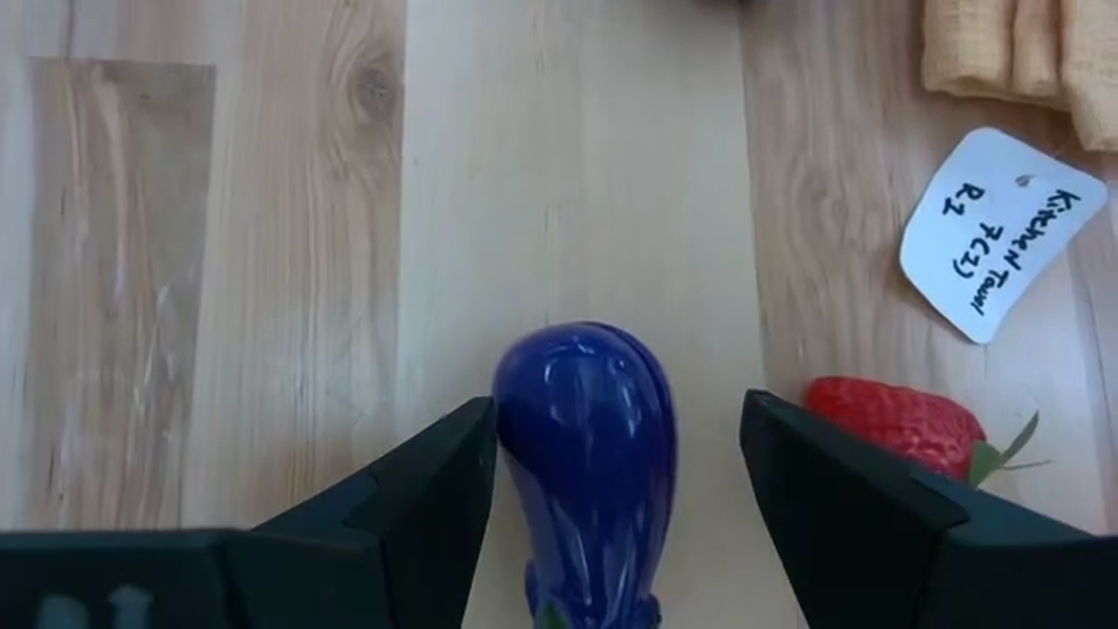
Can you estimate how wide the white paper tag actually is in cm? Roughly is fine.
5 cm
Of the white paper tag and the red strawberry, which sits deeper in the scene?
The white paper tag
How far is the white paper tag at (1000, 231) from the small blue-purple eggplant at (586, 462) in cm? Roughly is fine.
13 cm
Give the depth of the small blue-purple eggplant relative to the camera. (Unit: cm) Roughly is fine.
10 cm
